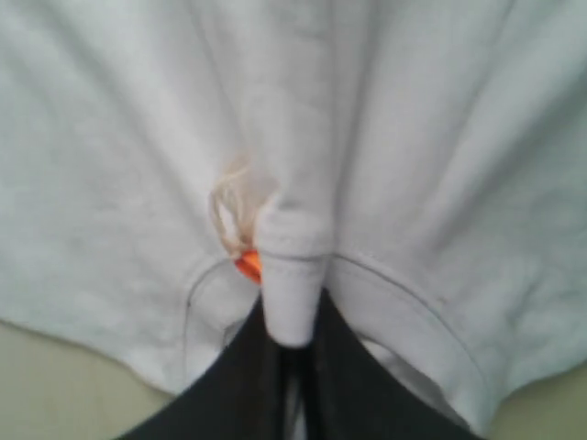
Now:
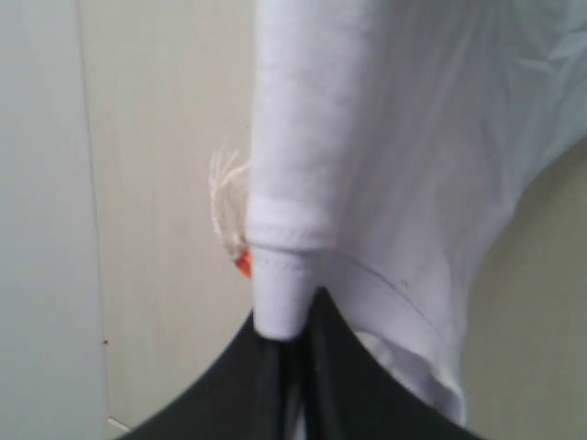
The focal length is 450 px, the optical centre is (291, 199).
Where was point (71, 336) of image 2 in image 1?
out of view
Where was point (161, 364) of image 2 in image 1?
out of view
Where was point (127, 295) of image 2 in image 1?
out of view
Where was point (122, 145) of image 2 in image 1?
out of view
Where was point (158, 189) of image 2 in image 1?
out of view
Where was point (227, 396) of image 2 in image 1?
on the gripper
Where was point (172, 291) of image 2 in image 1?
out of view
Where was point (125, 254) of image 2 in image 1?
out of view
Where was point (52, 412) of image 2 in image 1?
out of view
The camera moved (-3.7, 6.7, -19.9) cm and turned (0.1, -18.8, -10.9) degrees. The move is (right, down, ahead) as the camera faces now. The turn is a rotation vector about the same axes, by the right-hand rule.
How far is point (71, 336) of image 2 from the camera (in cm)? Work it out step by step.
In image 1: out of view, so can't triangulate
Depth ~ 56.4 cm
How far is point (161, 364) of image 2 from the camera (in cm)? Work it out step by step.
In image 1: out of view, so can't triangulate
Depth ~ 56.8 cm
